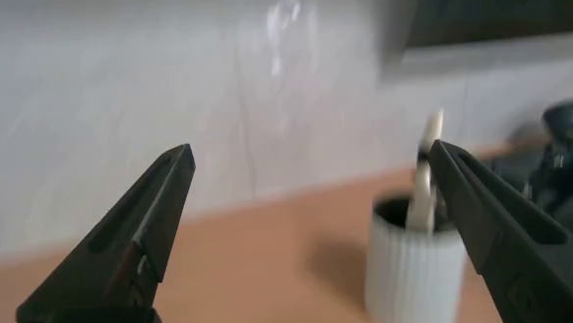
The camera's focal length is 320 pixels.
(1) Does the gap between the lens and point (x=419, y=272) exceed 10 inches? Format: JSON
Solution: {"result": true}
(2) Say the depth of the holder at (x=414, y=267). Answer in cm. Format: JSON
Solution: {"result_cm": 47.0}
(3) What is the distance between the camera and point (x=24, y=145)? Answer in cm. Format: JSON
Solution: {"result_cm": 72.9}
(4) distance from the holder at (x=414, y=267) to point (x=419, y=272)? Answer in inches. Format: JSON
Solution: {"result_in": 0.5}
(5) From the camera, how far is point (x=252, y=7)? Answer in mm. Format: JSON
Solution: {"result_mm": 778}
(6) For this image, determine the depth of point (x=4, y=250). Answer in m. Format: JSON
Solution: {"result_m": 0.735}
